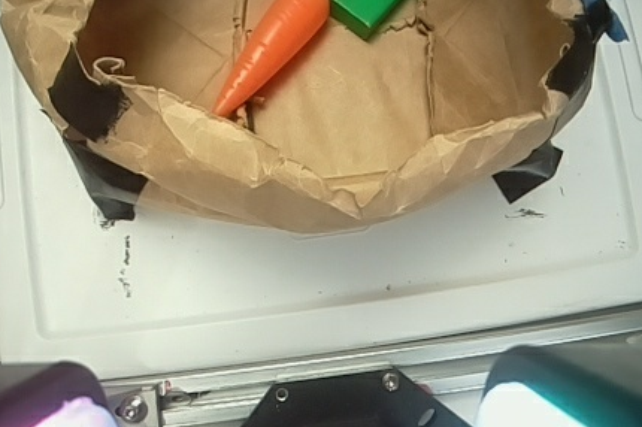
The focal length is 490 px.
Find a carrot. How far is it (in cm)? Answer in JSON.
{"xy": [270, 44], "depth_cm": 26.7}
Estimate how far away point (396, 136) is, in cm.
28.3
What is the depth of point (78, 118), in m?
0.181
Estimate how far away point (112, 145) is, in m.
0.182
